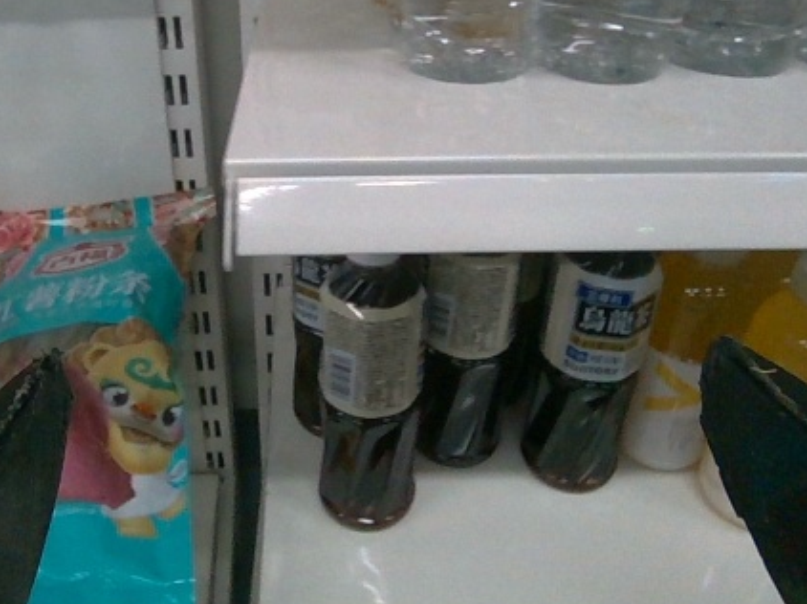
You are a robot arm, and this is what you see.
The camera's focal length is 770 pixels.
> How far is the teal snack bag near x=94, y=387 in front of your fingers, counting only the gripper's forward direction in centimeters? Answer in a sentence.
Moving straight along its axis, the tool tip reaches the level of the teal snack bag near x=94, y=387 after 27.7 cm.
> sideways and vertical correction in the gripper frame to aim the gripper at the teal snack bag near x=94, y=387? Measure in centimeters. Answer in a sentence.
The sideways and vertical offset from the gripper's axis to the teal snack bag near x=94, y=387 is 13.9 cm to the left and 26.0 cm down.
